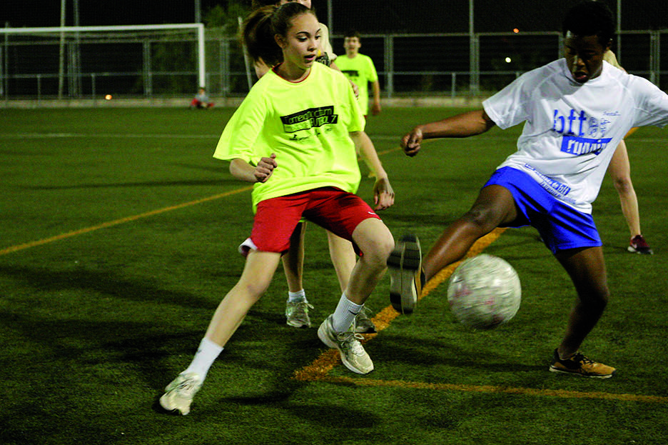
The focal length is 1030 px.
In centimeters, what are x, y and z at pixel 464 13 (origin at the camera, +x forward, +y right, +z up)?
(3503, 448, 717)

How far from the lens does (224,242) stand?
835cm

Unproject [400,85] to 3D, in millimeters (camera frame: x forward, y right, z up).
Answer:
(35494, 2320, 4767)

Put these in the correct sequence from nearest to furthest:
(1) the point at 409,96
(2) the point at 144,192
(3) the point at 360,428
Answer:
1. (3) the point at 360,428
2. (2) the point at 144,192
3. (1) the point at 409,96

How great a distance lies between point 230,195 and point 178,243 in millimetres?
3083

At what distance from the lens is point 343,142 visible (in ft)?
15.1

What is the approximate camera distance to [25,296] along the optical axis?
6.39 m

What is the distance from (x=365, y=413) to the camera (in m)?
4.19

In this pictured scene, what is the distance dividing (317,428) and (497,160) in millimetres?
11552

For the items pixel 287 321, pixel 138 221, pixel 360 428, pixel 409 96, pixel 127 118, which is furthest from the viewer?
pixel 409 96

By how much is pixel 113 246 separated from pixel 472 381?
428cm

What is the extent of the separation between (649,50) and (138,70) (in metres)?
18.2

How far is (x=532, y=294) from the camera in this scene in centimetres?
646

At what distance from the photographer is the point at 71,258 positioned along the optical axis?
301 inches

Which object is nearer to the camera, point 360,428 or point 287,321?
point 360,428

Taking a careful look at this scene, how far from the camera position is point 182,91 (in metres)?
37.5

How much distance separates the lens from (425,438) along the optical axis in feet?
12.8

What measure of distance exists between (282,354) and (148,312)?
1.20m

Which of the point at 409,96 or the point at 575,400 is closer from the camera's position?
the point at 575,400

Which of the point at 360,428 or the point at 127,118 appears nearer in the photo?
the point at 360,428

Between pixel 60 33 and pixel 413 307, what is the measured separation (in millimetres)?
36372

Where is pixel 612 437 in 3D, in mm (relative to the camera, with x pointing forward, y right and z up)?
(3910, 1049, -807)

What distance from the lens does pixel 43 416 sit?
418 cm
